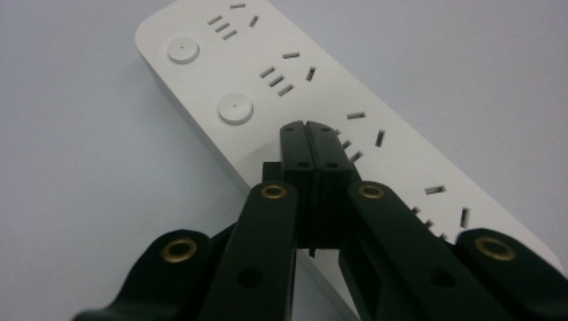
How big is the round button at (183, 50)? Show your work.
Real size: about 1.4 cm
Edges: (168, 50), (198, 50)
Size in the image = 198 - 168 = 30 px
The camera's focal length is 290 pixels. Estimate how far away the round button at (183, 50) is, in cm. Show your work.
Distance = focal length * real size / size in the image = 290 * 1.4 / 30 = 13.5 cm
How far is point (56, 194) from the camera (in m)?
0.142
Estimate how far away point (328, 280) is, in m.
0.088
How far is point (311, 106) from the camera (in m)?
0.123
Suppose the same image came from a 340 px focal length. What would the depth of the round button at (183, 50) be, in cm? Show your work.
Distance = focal length * real size / size in the image = 340 * 1.4 / 30 = 15.9 cm
